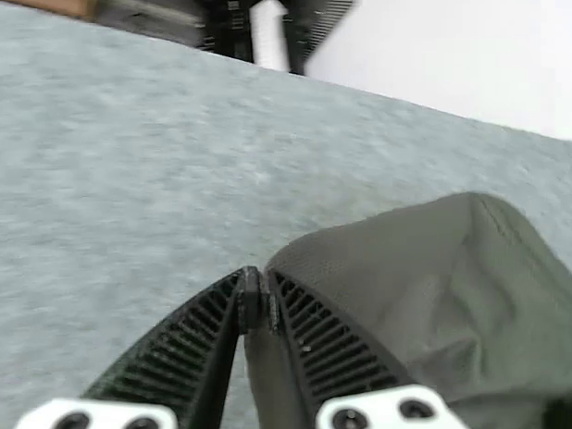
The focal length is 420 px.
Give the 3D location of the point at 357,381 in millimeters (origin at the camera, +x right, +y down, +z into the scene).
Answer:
(14, 34, 85)

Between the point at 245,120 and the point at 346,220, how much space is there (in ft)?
0.394

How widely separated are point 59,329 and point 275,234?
157 millimetres

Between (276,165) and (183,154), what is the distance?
0.076 meters

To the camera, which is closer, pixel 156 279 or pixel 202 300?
pixel 202 300

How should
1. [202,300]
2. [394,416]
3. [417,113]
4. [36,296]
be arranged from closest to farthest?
[394,416], [202,300], [36,296], [417,113]

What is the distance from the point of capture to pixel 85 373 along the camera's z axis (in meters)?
0.244

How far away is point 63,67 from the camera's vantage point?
12.21 inches

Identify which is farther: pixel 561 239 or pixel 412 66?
pixel 412 66

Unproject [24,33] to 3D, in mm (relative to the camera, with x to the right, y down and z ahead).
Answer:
(-194, -134, 308)

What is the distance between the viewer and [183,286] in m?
0.285

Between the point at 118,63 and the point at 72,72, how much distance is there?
0.035 m

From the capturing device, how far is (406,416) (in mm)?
75

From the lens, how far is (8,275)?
0.248 m

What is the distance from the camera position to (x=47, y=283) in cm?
25.4

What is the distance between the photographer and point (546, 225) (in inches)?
18.07

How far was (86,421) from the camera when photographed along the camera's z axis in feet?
0.233
